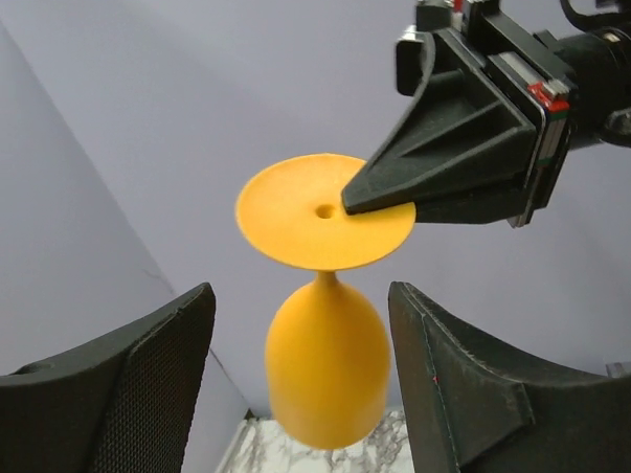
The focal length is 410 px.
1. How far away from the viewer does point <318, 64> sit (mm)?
Depth: 567mm.
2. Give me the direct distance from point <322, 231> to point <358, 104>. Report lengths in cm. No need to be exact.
The distance is about 46cm.
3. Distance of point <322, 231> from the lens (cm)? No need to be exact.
The camera is 16cm from point <322, 231>.
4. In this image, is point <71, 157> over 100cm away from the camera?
No.
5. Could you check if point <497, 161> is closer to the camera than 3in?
No.
